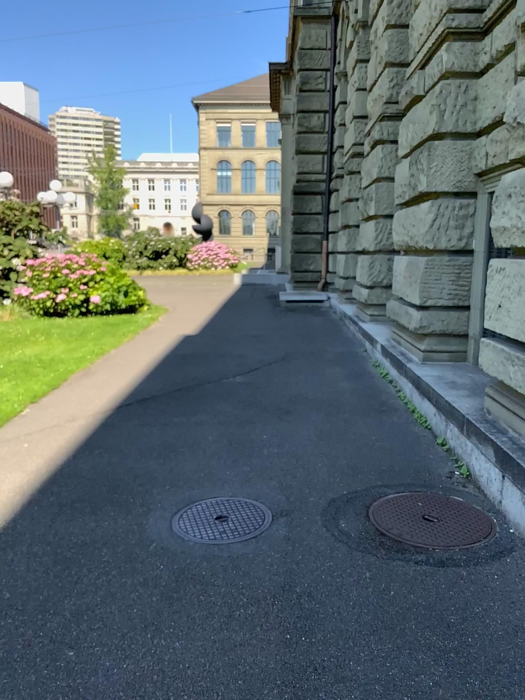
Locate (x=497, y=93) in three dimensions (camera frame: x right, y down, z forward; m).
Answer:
(1.82, -1.93, 4.53)

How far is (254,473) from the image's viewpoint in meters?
3.76

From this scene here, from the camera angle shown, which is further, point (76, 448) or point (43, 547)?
point (76, 448)

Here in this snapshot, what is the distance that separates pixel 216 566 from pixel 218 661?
24.1 inches

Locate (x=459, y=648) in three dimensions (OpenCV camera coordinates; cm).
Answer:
(72, 112, 215)

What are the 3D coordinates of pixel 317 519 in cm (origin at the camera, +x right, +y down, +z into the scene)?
(30, 94, 312)

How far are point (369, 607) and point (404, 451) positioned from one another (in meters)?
1.83

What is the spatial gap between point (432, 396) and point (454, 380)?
233 millimetres

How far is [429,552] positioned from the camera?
2.78m

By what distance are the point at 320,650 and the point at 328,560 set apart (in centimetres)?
60

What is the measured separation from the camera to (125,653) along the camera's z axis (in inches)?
84.7

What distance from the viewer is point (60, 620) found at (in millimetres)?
2326

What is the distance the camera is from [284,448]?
4160mm

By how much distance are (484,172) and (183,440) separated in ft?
10.5

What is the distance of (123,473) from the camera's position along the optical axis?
3.77 metres

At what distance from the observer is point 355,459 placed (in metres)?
3.95

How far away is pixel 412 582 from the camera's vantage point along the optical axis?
8.32 feet

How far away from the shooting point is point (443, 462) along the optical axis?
3885 mm

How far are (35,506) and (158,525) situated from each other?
2.55 feet
